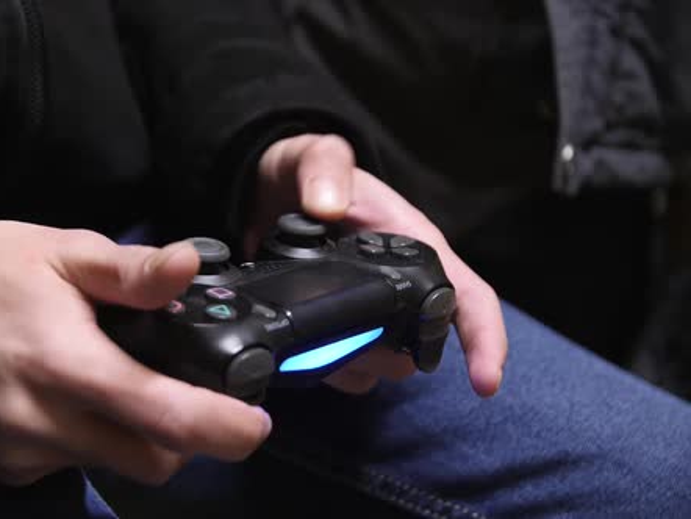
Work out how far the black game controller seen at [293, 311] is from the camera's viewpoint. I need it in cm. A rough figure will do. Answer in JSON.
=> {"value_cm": 47}
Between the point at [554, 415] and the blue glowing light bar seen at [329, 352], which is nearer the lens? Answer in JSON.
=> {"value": "blue glowing light bar seen at [329, 352]"}
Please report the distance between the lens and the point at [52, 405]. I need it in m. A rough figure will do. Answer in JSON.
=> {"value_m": 0.44}
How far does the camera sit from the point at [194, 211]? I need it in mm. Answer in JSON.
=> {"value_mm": 670}
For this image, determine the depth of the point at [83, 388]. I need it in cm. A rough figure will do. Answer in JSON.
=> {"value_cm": 43}
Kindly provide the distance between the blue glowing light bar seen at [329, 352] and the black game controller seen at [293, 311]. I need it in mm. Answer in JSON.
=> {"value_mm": 28}
